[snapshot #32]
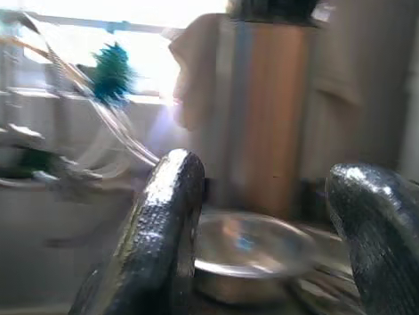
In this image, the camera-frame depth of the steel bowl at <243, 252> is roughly 0.331 m.
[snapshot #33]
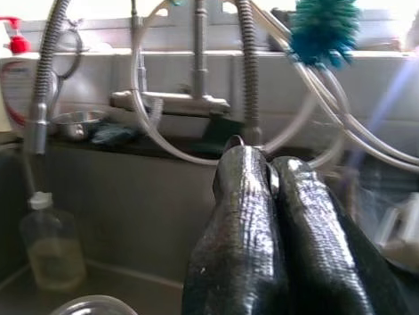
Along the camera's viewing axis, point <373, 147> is 0.398 m out.
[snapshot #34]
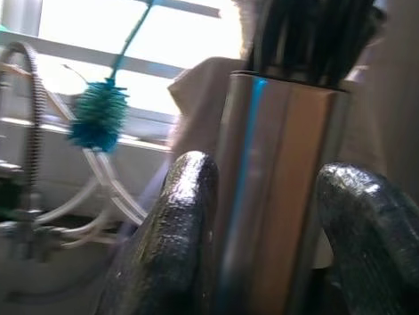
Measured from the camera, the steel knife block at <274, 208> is 0.328 m away.
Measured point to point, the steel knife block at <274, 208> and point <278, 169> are 0.036 m apart.
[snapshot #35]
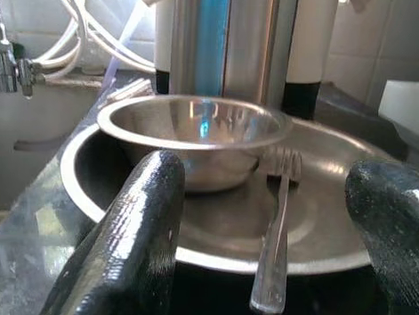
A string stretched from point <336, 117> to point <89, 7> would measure 0.384 m.
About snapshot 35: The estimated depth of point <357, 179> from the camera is 0.091 m.
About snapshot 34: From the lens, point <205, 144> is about 0.425 m away.
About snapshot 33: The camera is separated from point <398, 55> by 0.416 m.
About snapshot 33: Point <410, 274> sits 0.243 m from the camera.
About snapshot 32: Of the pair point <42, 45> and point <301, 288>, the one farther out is point <42, 45>.
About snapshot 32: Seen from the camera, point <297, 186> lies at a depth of 0.426 m.
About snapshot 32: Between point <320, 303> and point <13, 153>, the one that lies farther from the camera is point <13, 153>.
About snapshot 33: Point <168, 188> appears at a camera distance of 0.530 m.
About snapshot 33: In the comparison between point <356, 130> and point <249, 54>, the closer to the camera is point <249, 54>.
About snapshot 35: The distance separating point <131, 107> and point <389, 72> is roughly 0.526 m.
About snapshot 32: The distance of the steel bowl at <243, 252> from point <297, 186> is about 0.132 m.
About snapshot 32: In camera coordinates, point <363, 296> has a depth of 0.077 m.
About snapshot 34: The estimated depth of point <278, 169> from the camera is 0.326 m.
